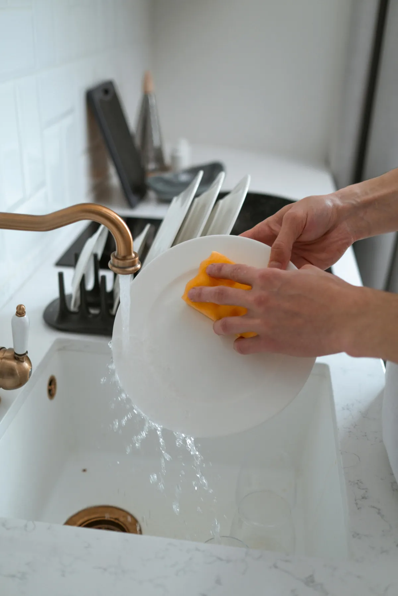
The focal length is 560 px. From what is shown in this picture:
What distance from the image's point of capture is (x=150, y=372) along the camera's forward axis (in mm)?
763

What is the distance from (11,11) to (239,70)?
1321 millimetres

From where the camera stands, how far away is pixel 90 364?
3.26 feet

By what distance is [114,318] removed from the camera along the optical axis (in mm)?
1029

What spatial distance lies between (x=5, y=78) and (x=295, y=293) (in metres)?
0.70

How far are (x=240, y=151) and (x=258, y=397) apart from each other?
1668 mm

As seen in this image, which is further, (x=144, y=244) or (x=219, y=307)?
(x=144, y=244)

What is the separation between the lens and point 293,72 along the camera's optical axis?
7.07ft

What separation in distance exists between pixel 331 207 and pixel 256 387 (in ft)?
1.04

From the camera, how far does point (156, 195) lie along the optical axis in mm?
1637

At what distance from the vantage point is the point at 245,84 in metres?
2.20

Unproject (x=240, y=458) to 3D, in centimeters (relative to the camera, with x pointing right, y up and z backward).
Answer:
(8, -29, -101)

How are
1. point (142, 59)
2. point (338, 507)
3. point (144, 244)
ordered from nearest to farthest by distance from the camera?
point (338, 507), point (144, 244), point (142, 59)

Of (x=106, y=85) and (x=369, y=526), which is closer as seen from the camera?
(x=369, y=526)

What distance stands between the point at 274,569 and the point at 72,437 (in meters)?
0.53

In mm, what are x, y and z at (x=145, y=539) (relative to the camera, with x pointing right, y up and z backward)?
(-60, -271, -626)

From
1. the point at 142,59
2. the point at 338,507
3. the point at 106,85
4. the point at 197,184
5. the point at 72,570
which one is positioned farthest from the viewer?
the point at 142,59

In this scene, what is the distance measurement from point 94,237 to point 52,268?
26cm

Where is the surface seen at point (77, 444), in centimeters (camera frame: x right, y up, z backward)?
(-22, -27, -103)

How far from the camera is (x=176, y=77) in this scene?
2.22m

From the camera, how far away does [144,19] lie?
2.03 meters

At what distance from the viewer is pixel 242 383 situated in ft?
2.50
